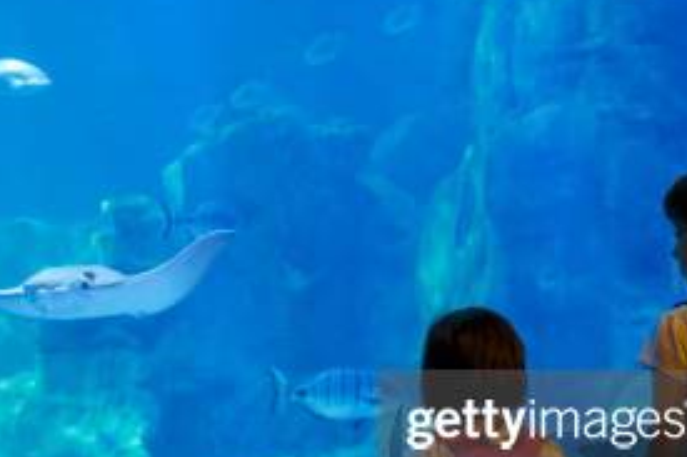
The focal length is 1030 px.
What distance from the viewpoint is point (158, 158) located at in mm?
37877

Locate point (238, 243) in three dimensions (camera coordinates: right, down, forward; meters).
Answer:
(-1.43, 0.21, 13.96)

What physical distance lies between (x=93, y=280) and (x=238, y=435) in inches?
325

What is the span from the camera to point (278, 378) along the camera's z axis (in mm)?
9241

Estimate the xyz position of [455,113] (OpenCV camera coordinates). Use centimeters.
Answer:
(214, -221, 2045)

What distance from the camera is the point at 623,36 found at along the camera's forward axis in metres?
11.2

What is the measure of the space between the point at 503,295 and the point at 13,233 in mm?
13593

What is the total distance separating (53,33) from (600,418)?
38131 millimetres

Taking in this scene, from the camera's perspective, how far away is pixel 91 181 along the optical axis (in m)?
36.5

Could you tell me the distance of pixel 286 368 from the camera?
1398cm

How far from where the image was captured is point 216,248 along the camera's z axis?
6.41 metres

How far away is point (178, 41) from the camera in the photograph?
139 ft

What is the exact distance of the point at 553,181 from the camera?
1167 centimetres

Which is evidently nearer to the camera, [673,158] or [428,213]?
[673,158]

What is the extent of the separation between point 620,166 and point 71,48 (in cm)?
3017

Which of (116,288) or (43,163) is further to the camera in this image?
(43,163)

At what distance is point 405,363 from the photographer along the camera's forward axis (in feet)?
48.2

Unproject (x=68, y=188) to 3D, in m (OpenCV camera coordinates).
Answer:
(-9.99, -1.46, 36.91)

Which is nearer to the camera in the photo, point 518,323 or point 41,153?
point 518,323

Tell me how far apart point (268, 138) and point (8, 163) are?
26.8 metres

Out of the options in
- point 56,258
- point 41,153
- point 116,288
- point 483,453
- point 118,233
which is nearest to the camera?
point 483,453

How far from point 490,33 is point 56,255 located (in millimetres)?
12051

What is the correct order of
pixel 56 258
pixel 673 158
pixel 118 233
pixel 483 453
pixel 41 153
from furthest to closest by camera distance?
pixel 41 153 → pixel 56 258 → pixel 118 233 → pixel 673 158 → pixel 483 453
